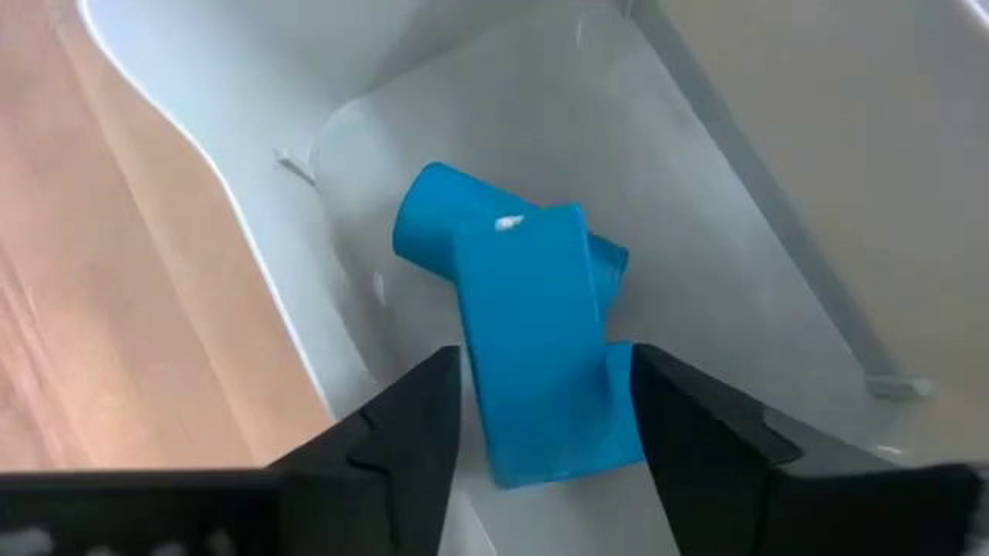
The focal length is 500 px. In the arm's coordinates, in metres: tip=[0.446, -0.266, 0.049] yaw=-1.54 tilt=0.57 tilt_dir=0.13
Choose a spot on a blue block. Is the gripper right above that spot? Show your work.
Blue block: pixel (550, 379)
Where the gripper would land: (553, 364)
Offset right in the image ≈ -0.001 m
Offset up in the image ≈ -0.003 m
Image right, in the arm's axes = (cos(yaw), sin(yaw)) = (cos(-1.54), sin(-1.54)) = (0.031, -1.000)
Image up, in the arm's axes = (-sin(yaw), cos(yaw)) = (1.000, 0.031)
Move = offset right × image right + offset up × image up = -0.001 × (0.031, -1.000) + (-0.003) × (1.000, 0.031) = (-0.003, 0.001) m
Target = tip + move = (0.446, -0.266) + (-0.003, 0.001) = (0.443, -0.265) m
Distance to move = √((-0.003)² + 0.001²) = 0.003 m
Lined up (within 0.02 m)? 0.003 < 0.02, so yes
